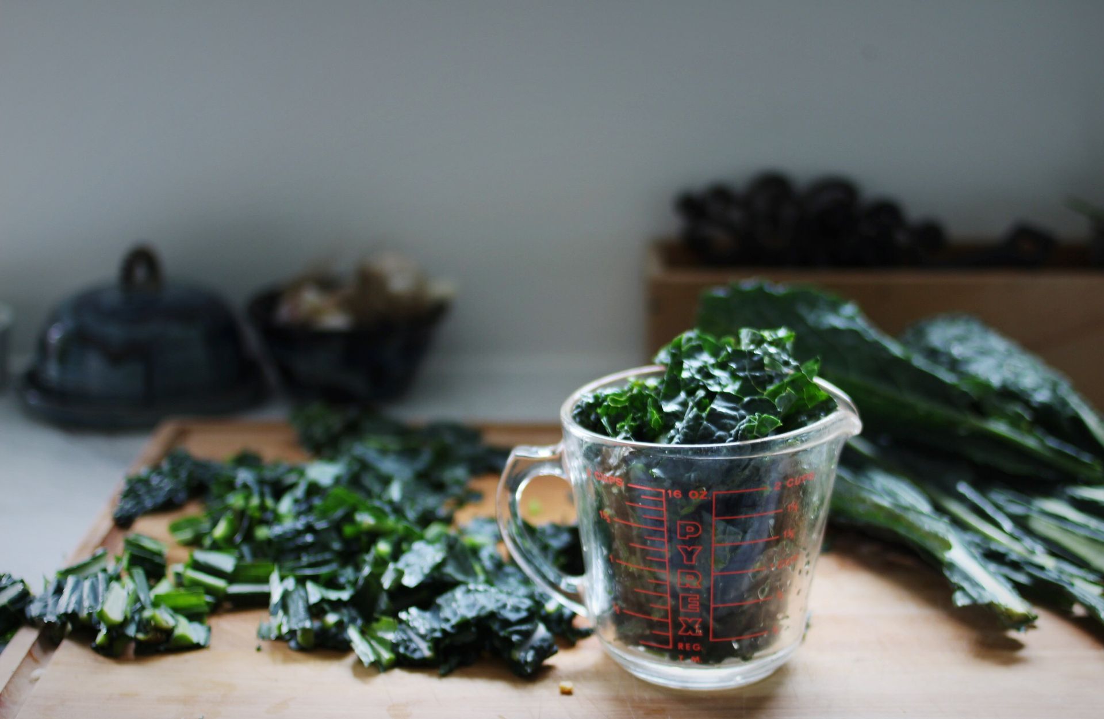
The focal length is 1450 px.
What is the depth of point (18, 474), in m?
0.896
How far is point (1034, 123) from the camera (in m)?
1.019
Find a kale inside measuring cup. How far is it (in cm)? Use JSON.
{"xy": [709, 494], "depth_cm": 62.0}
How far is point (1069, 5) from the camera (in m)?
0.994
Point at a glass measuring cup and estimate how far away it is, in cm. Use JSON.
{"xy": [686, 541], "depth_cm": 62.8}
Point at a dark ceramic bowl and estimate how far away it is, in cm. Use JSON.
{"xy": [344, 355], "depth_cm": 96.3}
